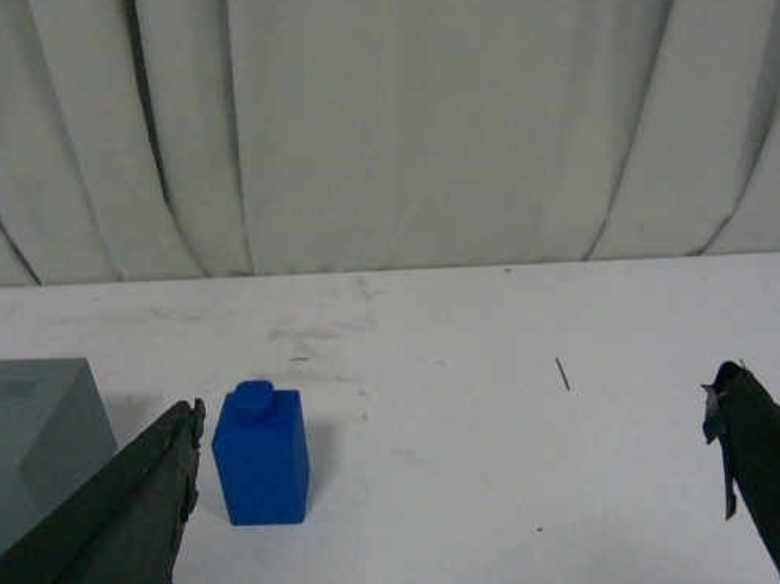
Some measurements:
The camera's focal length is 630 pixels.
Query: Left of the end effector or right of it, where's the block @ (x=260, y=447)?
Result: I'd say left.
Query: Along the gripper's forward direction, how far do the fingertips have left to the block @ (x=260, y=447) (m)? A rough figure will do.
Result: Close to 0.17 meters.
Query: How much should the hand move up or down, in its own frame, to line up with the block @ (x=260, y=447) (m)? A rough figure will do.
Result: Go 0.19 meters down.
